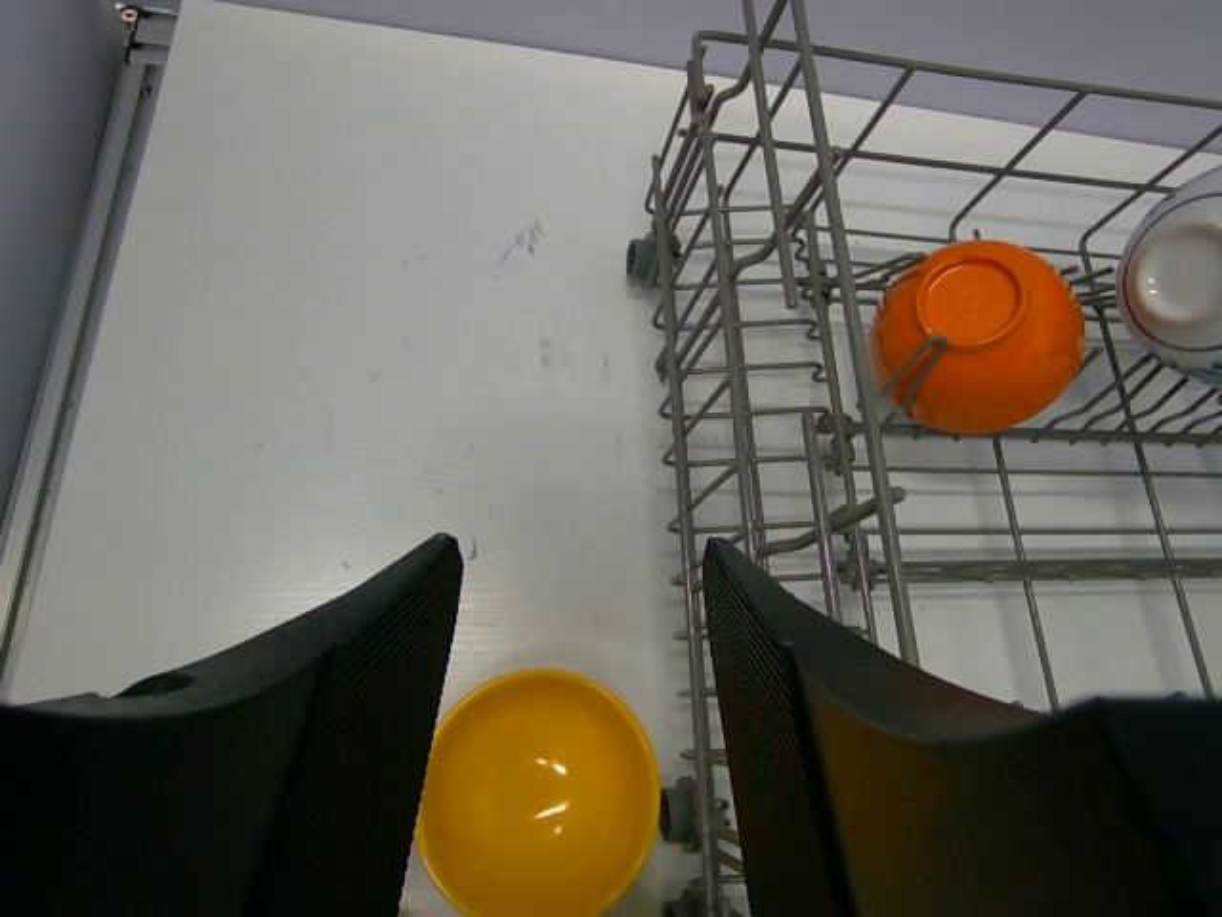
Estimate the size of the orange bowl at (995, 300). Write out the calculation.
Physical span ≈ 10.6 cm
Edge pixels: (921, 262), (1030, 415)
Span in pixels = √((1030 - 921)² + (415 - 262)²) = 188 px
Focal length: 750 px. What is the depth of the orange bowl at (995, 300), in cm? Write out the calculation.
Depth = focal length × physical span / span in pixels = 750 × 10.6 / 188 = 42.3 cm
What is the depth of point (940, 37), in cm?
55.2
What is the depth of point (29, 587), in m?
0.383
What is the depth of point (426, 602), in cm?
12.5
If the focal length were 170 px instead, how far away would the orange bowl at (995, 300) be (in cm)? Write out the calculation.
Depth = focal length × physical span / span in pixels = 170 × 10.6 / 188 = 9.6 cm
